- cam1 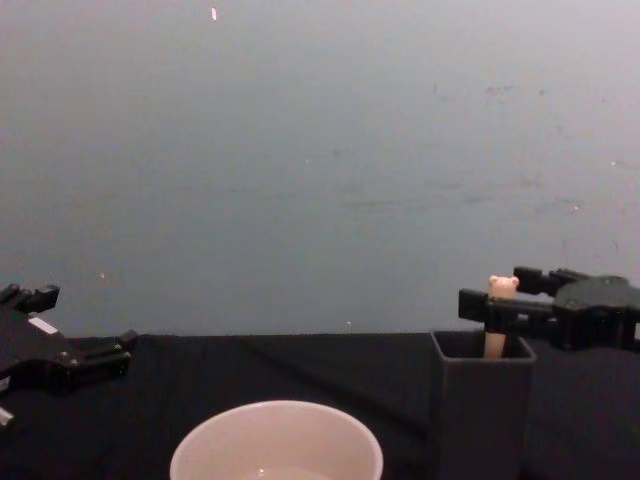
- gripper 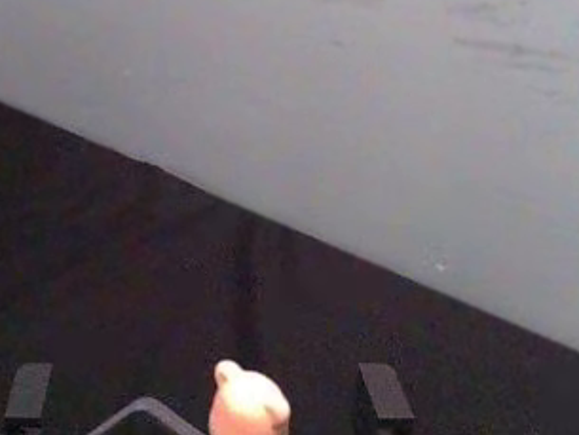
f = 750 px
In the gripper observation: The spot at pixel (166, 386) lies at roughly 409 millimeters from the camera.
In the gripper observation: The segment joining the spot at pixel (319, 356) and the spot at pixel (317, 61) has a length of 184 millimeters.
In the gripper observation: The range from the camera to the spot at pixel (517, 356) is 443 millimeters.
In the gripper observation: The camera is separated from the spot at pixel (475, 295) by 487 millimeters.
